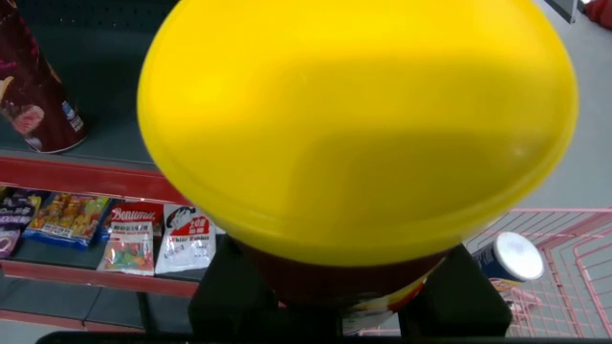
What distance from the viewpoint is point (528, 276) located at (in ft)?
1.34

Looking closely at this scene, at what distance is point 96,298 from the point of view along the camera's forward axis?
103.0cm

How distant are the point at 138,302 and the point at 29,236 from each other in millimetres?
417

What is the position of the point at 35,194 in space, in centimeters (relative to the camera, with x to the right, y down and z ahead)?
(-66.7, 4.4, 78.6)

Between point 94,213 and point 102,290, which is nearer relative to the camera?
point 94,213

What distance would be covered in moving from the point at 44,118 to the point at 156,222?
1.421 feet

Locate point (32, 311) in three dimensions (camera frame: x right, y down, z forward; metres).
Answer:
(-0.854, 0.427, 1.004)

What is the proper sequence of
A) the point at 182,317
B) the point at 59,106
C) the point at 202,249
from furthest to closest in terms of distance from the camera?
the point at 182,317, the point at 202,249, the point at 59,106

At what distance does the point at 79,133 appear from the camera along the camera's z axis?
37.1 cm

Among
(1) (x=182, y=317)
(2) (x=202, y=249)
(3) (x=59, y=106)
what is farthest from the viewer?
(1) (x=182, y=317)

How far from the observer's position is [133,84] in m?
0.45

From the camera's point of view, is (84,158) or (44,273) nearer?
(84,158)

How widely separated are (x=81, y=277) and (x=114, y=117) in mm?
489

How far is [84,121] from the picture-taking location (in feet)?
1.25

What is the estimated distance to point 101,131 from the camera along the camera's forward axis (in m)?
0.39

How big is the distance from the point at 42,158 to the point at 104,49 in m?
0.24

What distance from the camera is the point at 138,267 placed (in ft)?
2.28

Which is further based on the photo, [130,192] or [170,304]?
[170,304]

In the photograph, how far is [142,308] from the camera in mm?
1009

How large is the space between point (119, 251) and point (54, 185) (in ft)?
1.26

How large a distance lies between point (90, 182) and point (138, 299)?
0.82 metres

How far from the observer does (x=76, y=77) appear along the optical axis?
462 millimetres

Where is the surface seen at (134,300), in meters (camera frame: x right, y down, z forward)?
(-0.551, 0.405, 1.028)
